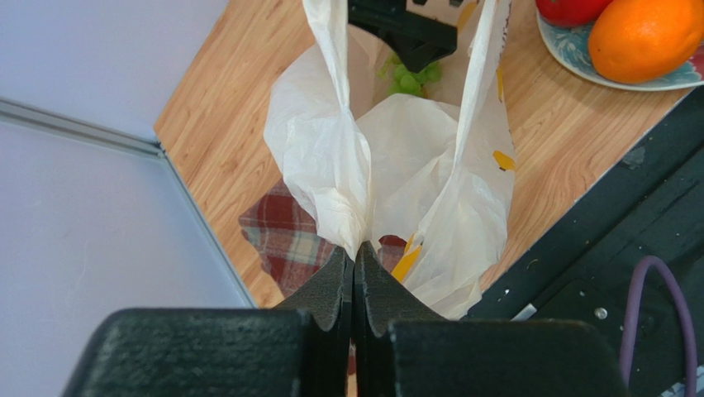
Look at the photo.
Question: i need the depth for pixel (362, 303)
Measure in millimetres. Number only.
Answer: 84

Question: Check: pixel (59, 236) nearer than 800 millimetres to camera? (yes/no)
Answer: yes

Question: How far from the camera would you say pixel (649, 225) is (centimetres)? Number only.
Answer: 31.9

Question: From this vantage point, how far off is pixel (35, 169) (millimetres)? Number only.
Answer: 556

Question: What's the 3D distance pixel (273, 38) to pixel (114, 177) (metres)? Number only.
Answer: 0.392

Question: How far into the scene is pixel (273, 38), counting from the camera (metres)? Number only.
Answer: 0.617

